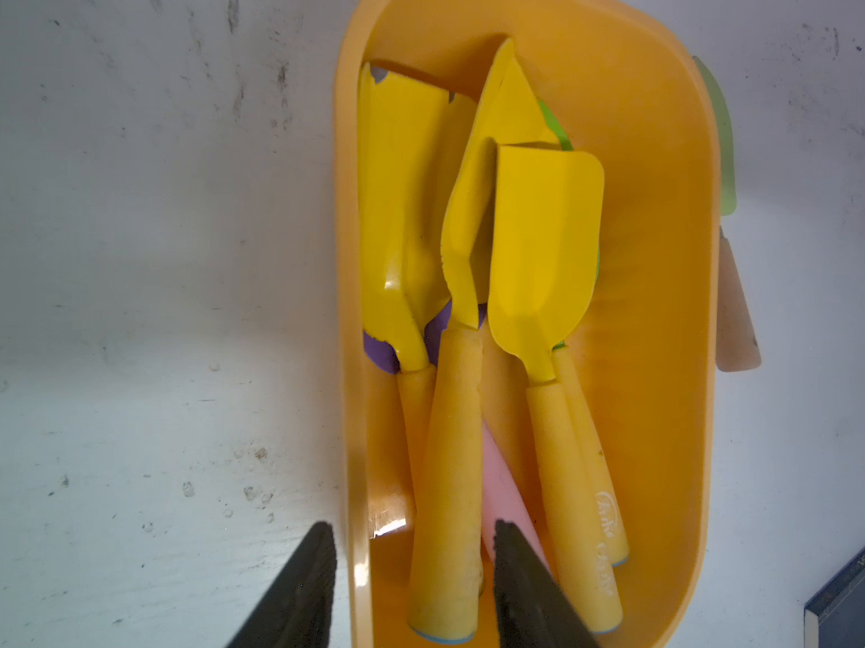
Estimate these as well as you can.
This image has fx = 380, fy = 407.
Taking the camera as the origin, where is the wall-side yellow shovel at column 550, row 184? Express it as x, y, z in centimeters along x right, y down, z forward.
(5.2, -5.5, 15.2)
